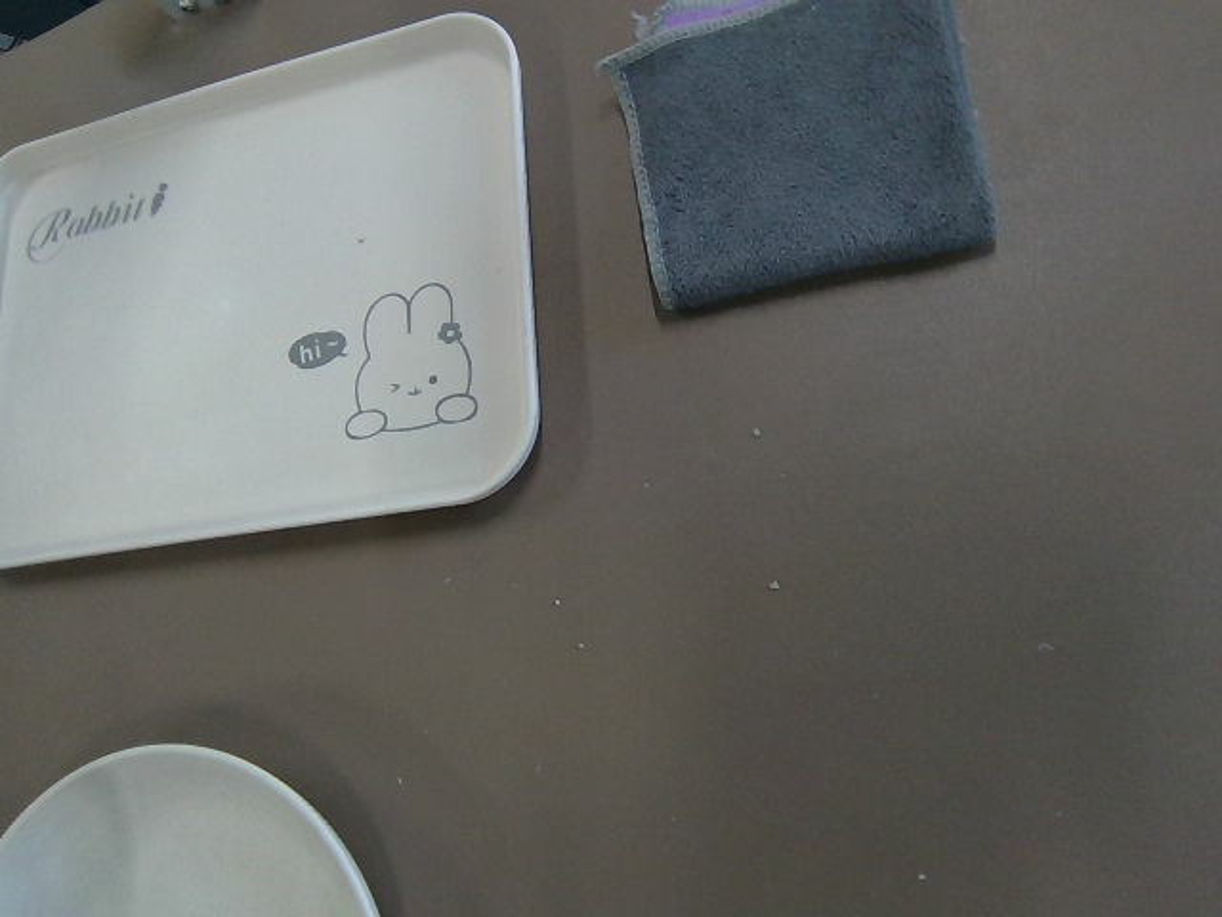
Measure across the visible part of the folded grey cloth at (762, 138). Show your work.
Actual size ≈ 12.5 cm
Edges: (632, 166), (969, 96)
Apparent size = √((969 − 632)² + (166 − 96)²) = 344 px
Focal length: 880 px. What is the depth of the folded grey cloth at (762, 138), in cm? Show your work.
Distance from the camera = focal length × actual size / apparent size = 880 × 12.5 / 344 = 32.0 cm
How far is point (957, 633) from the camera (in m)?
0.286
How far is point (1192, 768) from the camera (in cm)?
25.9
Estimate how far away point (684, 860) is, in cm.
29.4
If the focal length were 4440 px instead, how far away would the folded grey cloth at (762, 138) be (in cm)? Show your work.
Distance from the camera = focal length × actual size / apparent size = 4440 × 12.5 / 344 = 161.3 cm
